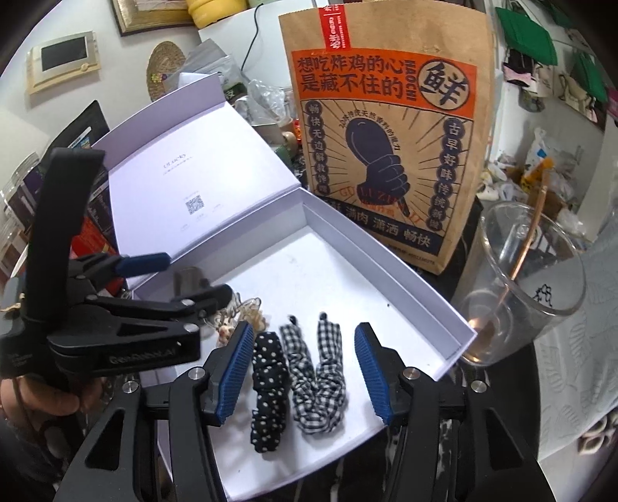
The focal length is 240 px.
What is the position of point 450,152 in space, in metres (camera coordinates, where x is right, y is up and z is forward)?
(0.099, 0.076, 0.127)

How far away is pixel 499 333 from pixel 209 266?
268 mm

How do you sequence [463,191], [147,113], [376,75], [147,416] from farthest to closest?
[147,113]
[463,191]
[376,75]
[147,416]

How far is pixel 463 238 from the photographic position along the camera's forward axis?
229 mm

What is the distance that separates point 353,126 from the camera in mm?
163

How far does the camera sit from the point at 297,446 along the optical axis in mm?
142

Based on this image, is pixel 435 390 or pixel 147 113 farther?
pixel 147 113

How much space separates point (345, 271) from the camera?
23.6 centimetres

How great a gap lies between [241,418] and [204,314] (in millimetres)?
101

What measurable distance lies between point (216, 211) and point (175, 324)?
0.161 metres

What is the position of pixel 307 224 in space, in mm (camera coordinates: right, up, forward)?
(4, 47, 287)

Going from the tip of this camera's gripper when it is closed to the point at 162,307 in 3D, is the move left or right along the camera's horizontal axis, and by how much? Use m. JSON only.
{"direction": "left", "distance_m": 0.079}

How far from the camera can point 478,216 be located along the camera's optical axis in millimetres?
249

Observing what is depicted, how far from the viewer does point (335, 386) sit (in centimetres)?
14.9

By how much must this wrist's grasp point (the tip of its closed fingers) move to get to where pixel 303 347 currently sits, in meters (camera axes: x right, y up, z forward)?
(-0.002, -0.029, 0.051)

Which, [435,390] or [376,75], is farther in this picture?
[376,75]

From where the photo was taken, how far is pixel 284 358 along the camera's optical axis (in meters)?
0.176

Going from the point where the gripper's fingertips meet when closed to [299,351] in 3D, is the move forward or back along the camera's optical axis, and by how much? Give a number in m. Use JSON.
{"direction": "forward", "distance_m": 0.046}

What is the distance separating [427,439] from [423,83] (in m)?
0.176

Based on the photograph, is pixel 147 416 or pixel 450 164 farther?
pixel 450 164

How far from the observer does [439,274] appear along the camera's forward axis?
20.7 cm

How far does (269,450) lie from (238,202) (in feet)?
0.755

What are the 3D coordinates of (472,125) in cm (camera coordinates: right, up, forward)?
(10.6, 8.7, 10.3)

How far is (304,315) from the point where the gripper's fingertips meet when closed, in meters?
0.086

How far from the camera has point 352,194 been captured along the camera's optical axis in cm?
21.4

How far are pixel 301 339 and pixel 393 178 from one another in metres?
0.150

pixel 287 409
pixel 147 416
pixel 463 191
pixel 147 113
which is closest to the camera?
pixel 147 416
